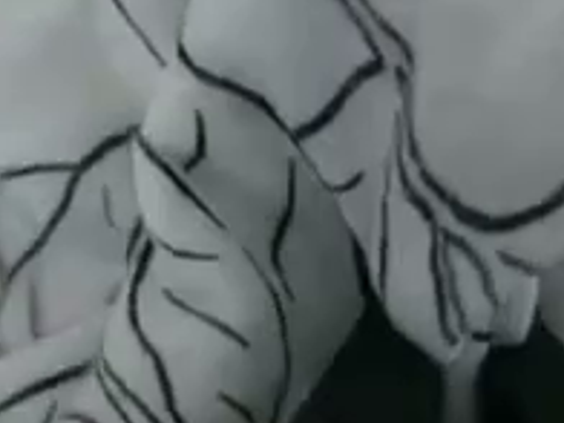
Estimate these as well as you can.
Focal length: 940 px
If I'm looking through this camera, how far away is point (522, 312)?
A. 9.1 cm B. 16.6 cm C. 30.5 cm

A

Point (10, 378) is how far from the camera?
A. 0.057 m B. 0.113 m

B

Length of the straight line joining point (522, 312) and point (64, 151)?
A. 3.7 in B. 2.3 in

B

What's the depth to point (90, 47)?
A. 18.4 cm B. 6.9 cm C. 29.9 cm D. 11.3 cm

D

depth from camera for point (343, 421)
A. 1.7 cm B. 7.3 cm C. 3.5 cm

B

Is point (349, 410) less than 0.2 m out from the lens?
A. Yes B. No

A

